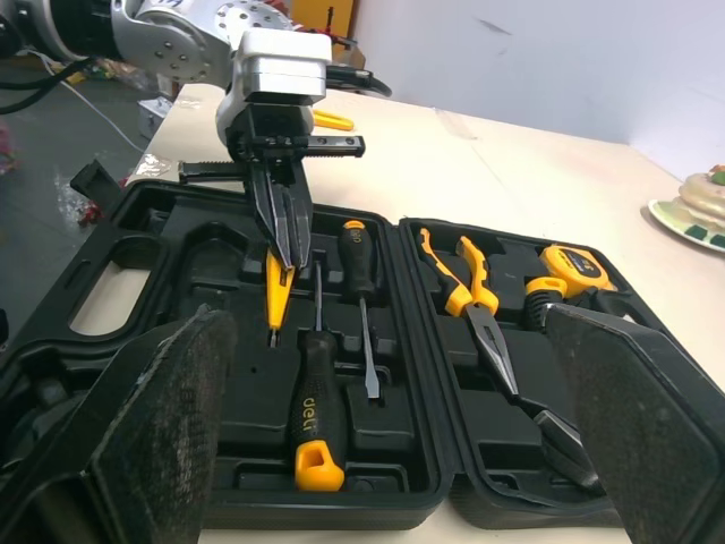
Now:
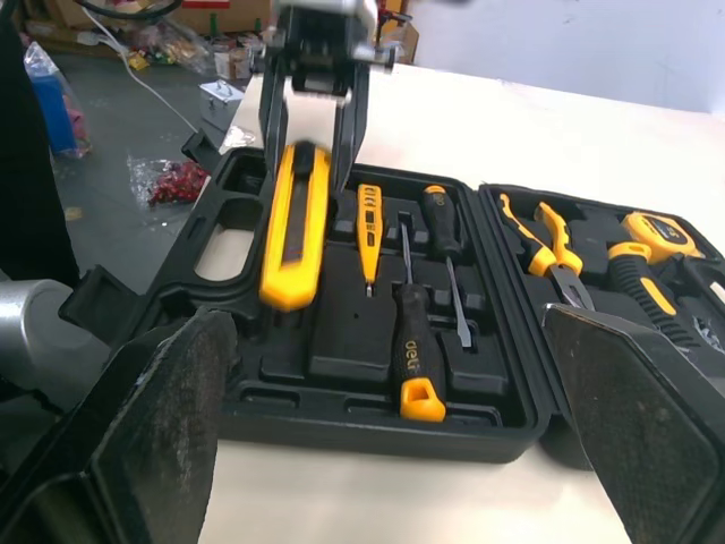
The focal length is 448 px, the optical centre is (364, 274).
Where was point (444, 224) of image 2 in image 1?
[360, 262]
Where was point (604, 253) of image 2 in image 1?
[521, 289]
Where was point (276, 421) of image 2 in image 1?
hidden
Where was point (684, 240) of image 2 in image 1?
[598, 273]
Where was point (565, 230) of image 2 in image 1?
[484, 266]
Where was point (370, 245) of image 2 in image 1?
[282, 285]
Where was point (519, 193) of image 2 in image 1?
[440, 227]
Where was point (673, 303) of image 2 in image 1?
hidden
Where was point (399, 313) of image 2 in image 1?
[303, 363]
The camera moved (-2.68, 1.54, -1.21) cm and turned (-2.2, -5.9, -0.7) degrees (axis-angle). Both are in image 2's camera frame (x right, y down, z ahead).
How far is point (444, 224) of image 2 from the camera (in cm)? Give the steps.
Match in image 1: (360, 262)
Lens distortion: small
Without the rotation = (360, 262) rotated by (2.2, 5.9, 0.7) degrees = (407, 245)
Disparity in x = 407 - 444 = -37 px
Pixels from centre = 407 - 364 = 43 px
Depth = (focal length * move right - pixels from centre * move ahead) / disparity = (448 * (-2.68) - 43 * (-1.21)) / (-37) = (-1200.64 - (-52.03)) / (-37) = -1148.61 / (-37) = 31.0 cm
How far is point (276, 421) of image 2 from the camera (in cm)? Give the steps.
Match in image 1: hidden, so can't triangulate
Depth by eye ~ 17.8 cm
